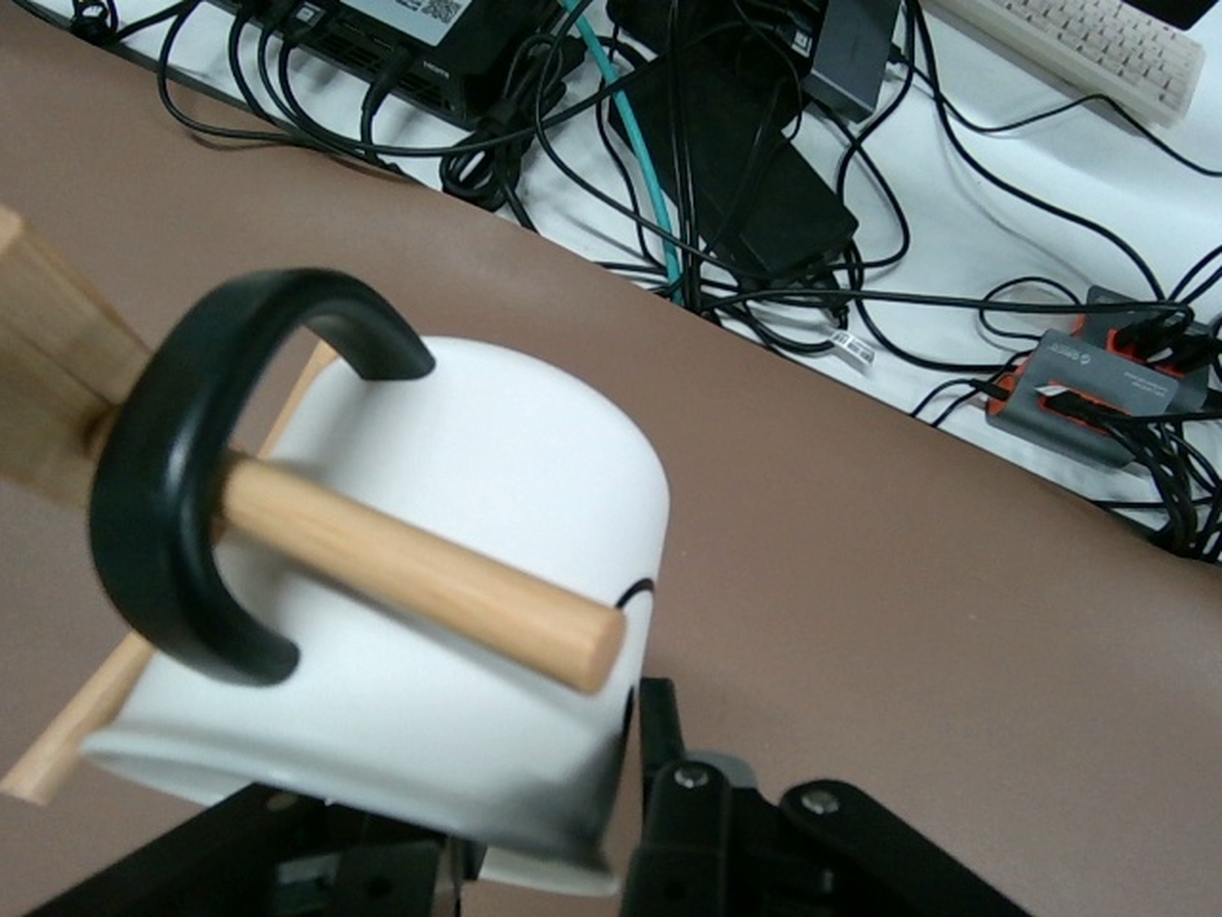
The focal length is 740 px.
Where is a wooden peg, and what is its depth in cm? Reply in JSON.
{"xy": [411, 572], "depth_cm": 8.8}
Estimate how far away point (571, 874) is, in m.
0.116
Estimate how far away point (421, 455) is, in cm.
11.7
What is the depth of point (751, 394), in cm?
46.7
